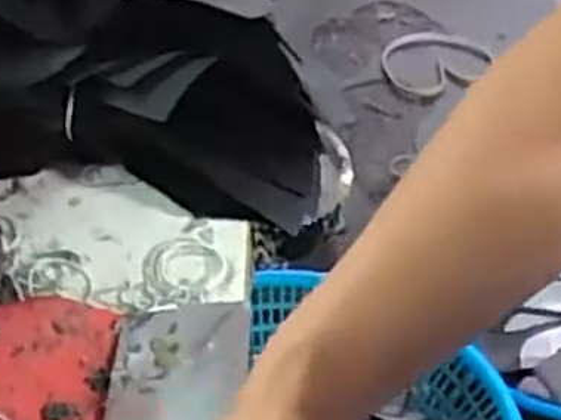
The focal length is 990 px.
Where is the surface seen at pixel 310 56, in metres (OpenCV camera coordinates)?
(0.058, -0.297, 1.957)

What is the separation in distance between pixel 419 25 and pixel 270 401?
1760 millimetres

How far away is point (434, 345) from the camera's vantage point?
0.379 m

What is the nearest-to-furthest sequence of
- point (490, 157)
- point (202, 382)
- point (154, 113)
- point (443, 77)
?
point (490, 157) → point (202, 382) → point (154, 113) → point (443, 77)

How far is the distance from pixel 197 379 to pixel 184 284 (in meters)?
0.084

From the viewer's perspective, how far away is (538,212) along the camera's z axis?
375 millimetres

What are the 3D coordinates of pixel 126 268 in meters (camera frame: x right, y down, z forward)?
(-0.109, 0.042, 0.699)

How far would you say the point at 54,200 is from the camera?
0.742 metres

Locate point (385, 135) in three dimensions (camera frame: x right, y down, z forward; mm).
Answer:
(194, -137, 1840)

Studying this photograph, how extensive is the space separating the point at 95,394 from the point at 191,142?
7.65 inches

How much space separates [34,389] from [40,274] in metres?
0.102

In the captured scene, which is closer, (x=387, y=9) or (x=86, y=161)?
(x=86, y=161)

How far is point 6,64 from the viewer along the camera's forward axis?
69.0cm

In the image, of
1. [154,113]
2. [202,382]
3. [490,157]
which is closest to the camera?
[490,157]

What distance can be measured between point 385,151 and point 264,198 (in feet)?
3.604

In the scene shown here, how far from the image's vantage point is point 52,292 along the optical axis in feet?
2.236

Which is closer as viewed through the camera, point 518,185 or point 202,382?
point 518,185

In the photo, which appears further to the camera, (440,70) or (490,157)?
(440,70)

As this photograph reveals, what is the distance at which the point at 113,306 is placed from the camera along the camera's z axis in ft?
2.212

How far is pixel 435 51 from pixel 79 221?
1355mm

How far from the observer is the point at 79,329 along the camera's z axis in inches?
25.28

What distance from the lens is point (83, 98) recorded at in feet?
2.328

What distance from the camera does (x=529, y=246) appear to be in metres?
0.380
